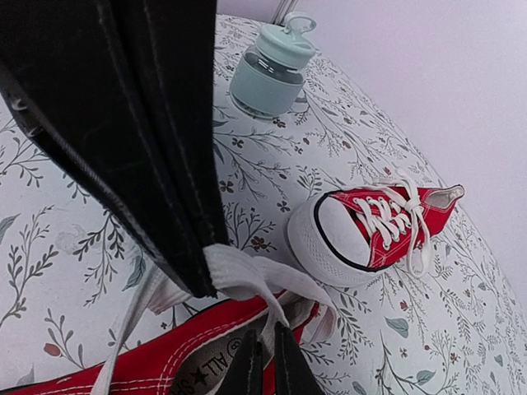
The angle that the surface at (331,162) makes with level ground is 0 deg.
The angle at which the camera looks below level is 45 deg.
